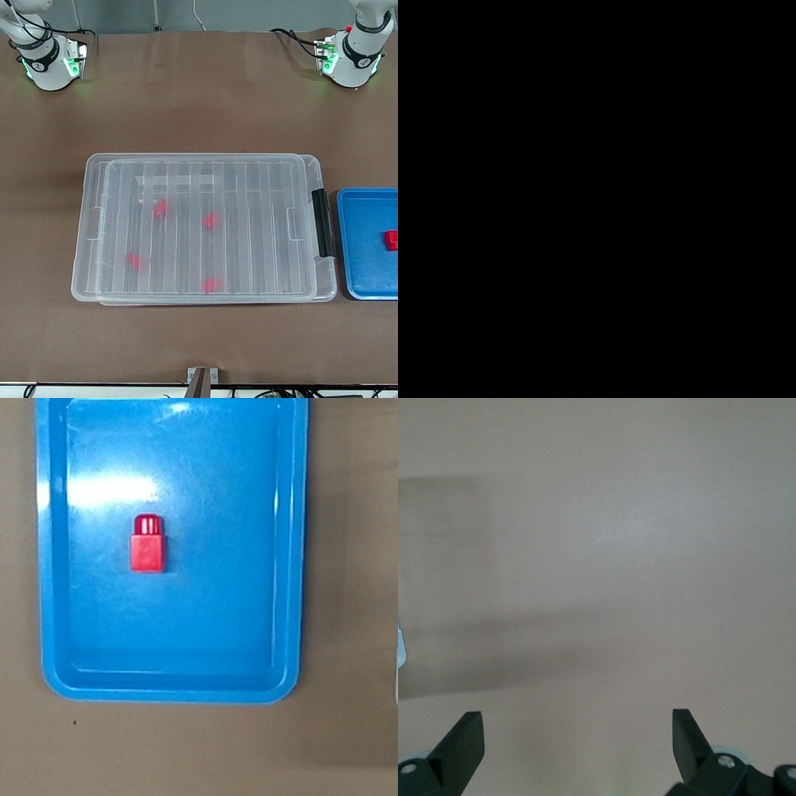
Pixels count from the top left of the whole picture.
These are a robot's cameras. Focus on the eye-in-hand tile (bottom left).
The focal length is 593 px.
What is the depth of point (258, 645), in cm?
63.4
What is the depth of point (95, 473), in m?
0.609
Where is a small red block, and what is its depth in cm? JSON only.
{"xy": [147, 546], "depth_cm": 58.9}
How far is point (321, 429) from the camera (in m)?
0.598
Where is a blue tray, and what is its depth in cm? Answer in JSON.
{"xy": [165, 685], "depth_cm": 62.8}
